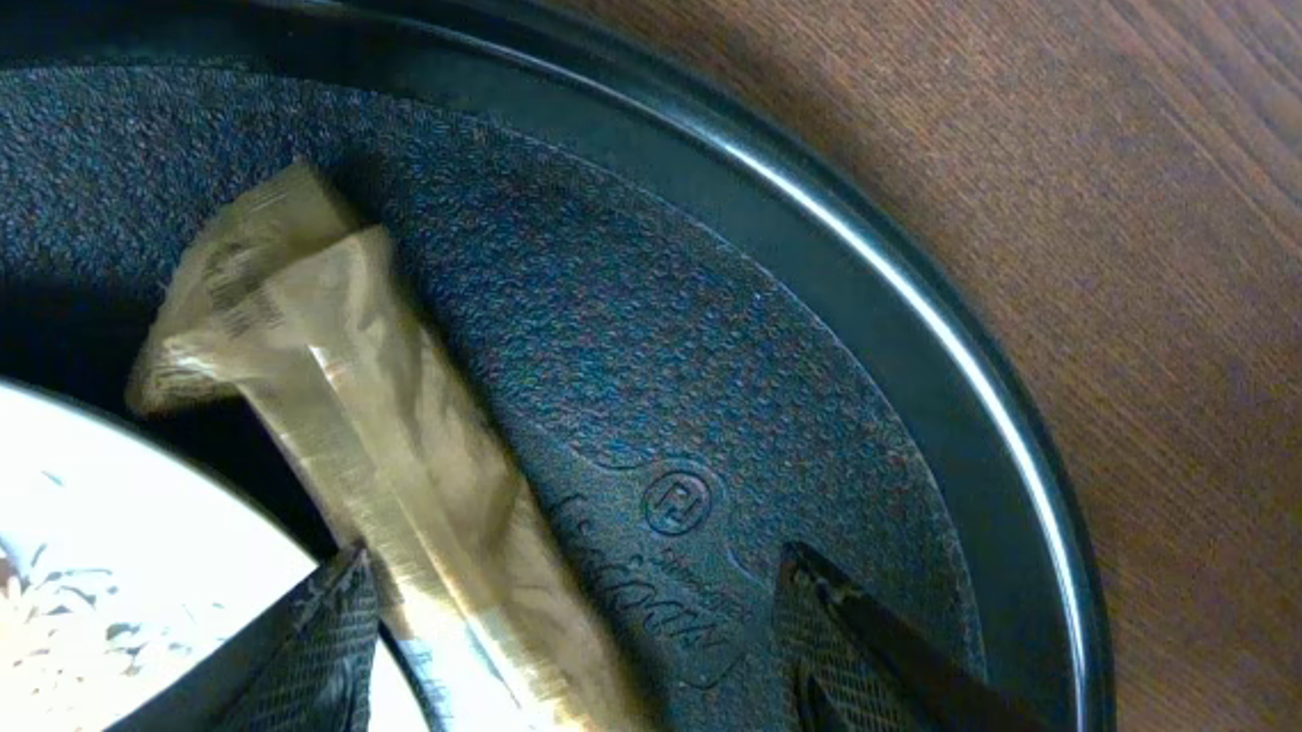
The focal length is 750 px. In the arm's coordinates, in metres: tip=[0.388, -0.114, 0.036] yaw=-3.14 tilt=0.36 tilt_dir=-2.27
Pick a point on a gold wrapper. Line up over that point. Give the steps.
Gold wrapper: pixel (385, 447)
Where the gripper would land: (519, 459)
Offset right in the image: about -0.024 m
Offset up in the image: about 0.010 m
Image right, in the arm's axes = (cos(yaw), sin(yaw)) = (cos(-3.14), sin(-3.14)) = (-1.000, -0.002)
Image up, in the arm's axes = (-sin(yaw), cos(yaw)) = (0.002, -1.000)
Move = offset right * image right + offset up * image up = -0.024 * (-1.000, -0.002) + 0.010 * (0.002, -1.000) = (0.024, -0.010) m
New position = tip + move = (0.388, -0.114) + (0.024, -0.010) = (0.412, -0.124) m
Distance to move = sqrt(0.024^2 + (-0.010)^2) = 0.026 m
Lined up to begin with (within 0.02 m)? 0.026 >= 0.02, so no
